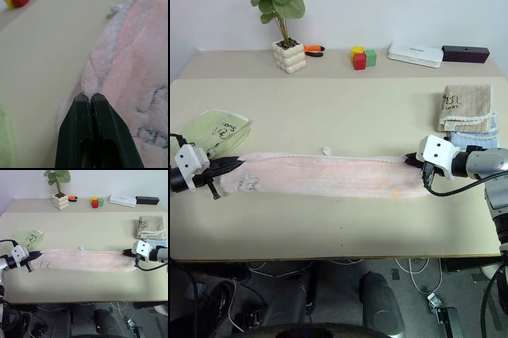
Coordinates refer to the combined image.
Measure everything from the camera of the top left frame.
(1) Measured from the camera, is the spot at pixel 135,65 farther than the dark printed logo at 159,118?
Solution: yes
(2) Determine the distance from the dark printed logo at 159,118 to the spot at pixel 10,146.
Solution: It comes to 137 millimeters.
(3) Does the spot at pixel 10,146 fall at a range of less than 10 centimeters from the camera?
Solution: no
